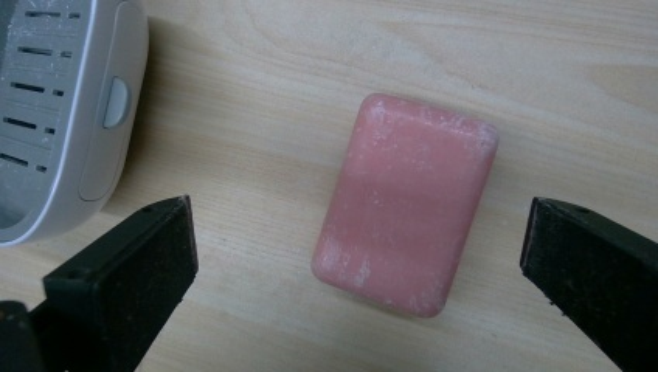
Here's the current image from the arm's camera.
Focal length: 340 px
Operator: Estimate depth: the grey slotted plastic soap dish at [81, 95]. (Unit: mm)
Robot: About 126 millimeters
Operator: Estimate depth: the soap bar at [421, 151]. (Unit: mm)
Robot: About 121 millimeters
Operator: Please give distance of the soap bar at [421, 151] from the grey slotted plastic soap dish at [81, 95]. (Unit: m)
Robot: About 0.128 meters
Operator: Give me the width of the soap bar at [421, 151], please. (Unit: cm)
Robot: About 4.9 centimeters
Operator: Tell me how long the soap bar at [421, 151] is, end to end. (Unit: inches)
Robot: About 2.9 inches
